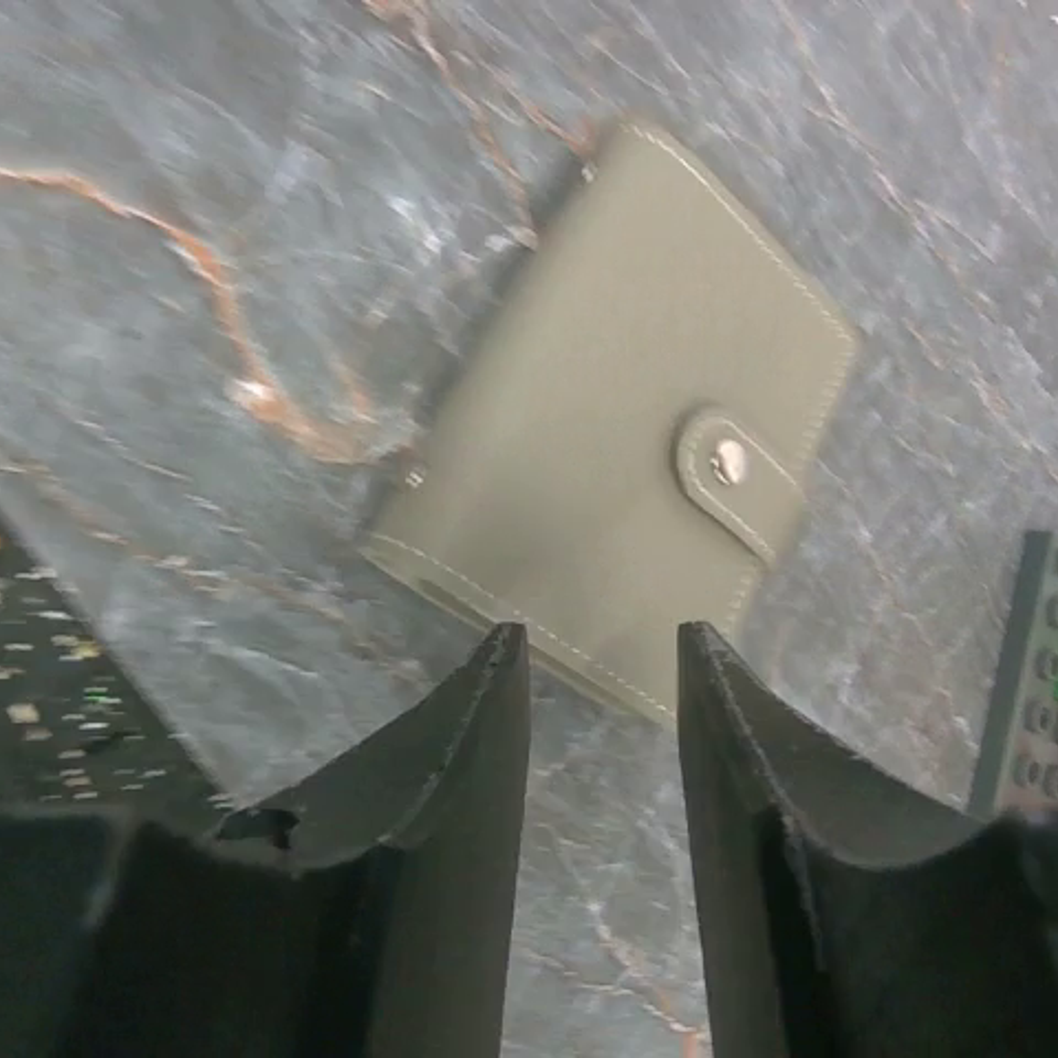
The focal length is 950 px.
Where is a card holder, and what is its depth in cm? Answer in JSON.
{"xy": [594, 512], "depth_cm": 19.1}
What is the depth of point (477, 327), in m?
0.19
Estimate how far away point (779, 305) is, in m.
0.22
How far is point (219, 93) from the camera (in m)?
0.16
